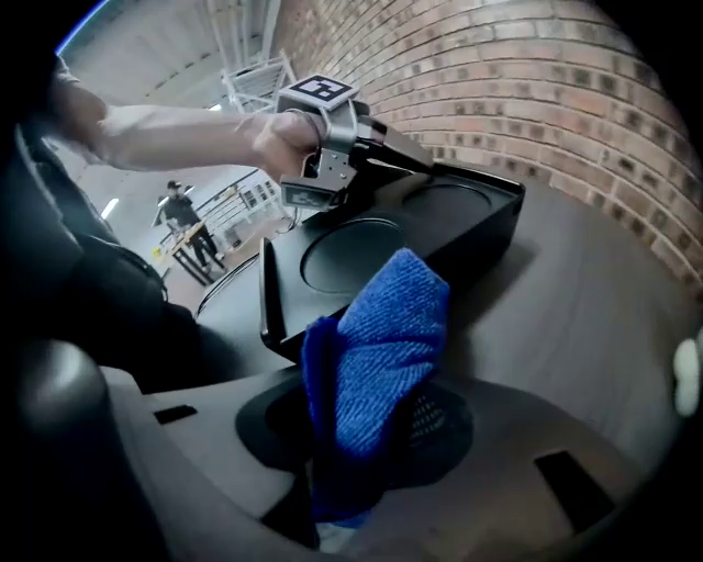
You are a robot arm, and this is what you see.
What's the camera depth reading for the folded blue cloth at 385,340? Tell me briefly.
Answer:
Roughly 75 mm.
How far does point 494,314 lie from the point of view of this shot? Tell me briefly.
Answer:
122 mm.
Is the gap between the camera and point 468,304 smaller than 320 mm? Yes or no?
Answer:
yes
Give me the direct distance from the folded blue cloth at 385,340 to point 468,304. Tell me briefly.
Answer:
Estimated: 113 mm.
